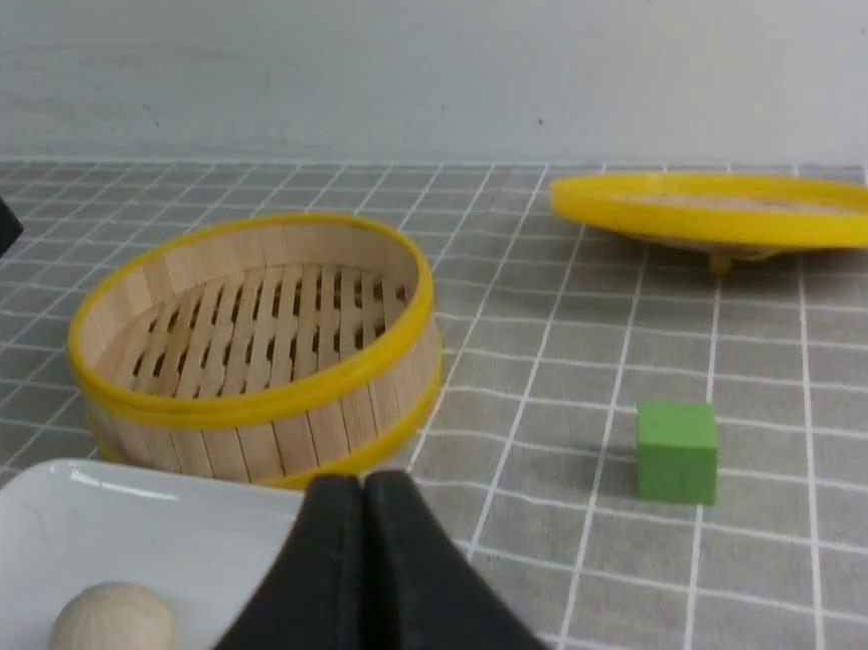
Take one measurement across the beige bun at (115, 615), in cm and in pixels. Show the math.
Real span ≈ 4.6 cm
Endpoints: (59, 615), (173, 615)
Span in the image = 173 - 59 = 114 px
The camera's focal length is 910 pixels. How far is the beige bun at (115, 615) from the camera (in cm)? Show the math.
Depth = focal length * real span / span in the image = 910 * 4.6 / 114 = 36.7 cm
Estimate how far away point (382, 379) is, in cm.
47.7
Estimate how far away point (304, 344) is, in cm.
55.5
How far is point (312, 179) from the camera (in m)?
0.857
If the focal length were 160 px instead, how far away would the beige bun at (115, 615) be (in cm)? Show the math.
Depth = focal length * real span / span in the image = 160 * 4.6 / 114 = 6.5 cm
